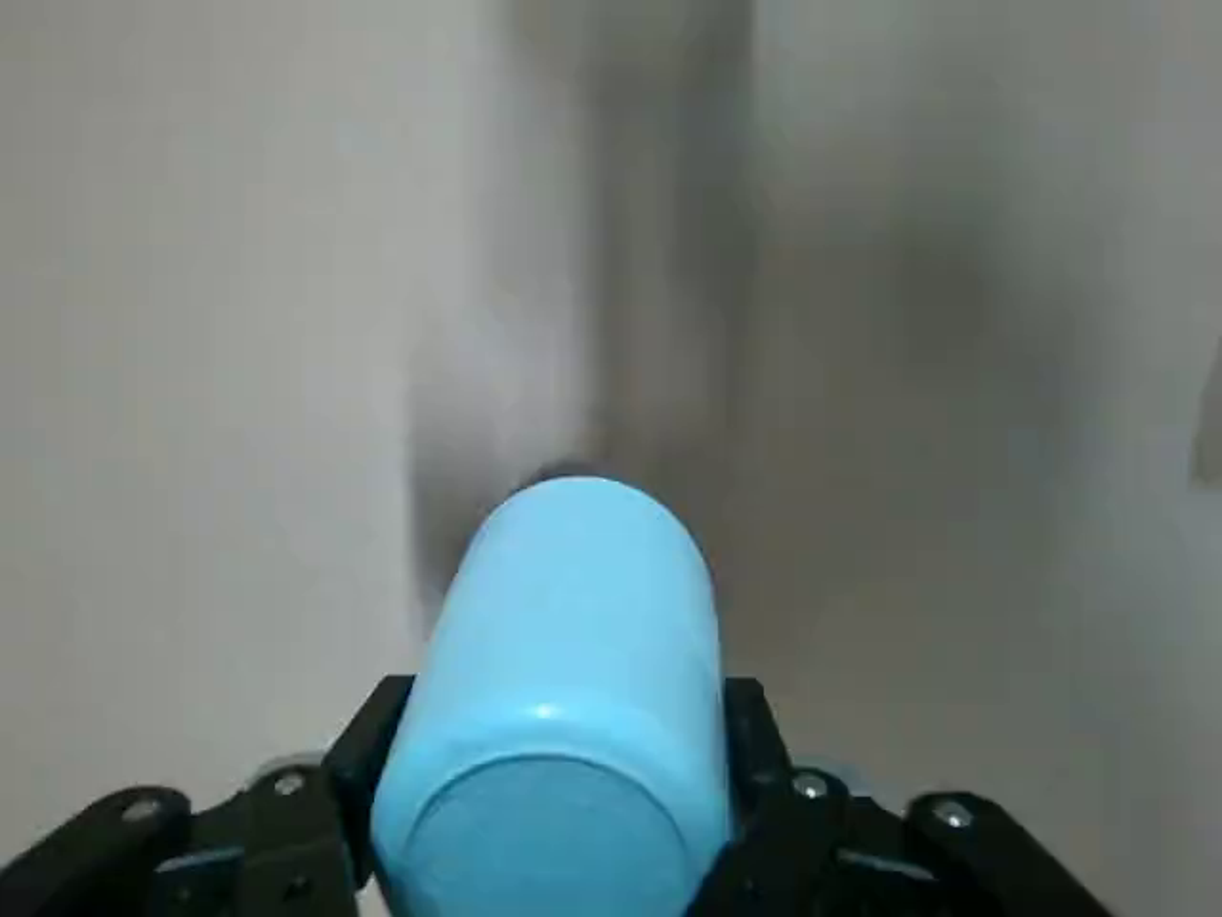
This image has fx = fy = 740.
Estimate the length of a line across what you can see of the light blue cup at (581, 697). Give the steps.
Real span ≈ 5.2 cm
Opposite edges: (411, 697), (718, 697)
Apparent span = 718 - 411 = 307 px
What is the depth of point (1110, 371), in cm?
19.1
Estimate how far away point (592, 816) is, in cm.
10.6
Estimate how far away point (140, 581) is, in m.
0.21
